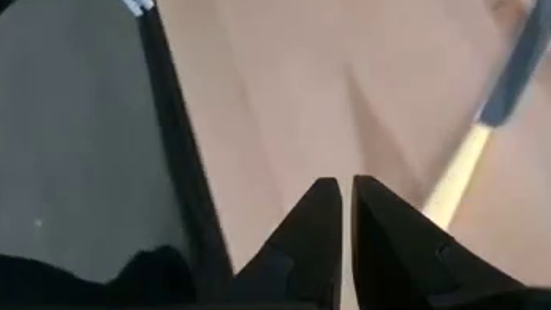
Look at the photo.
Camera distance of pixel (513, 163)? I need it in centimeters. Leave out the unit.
26.4

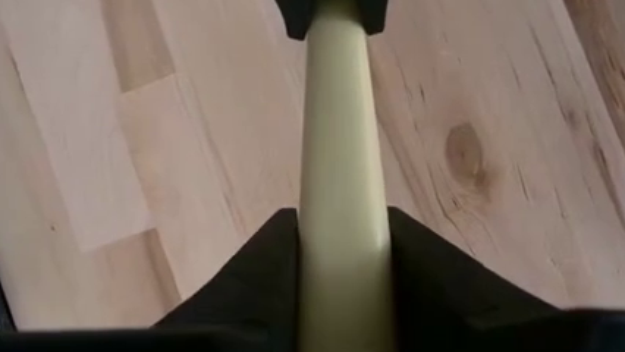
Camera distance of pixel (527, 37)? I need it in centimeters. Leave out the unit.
21.4

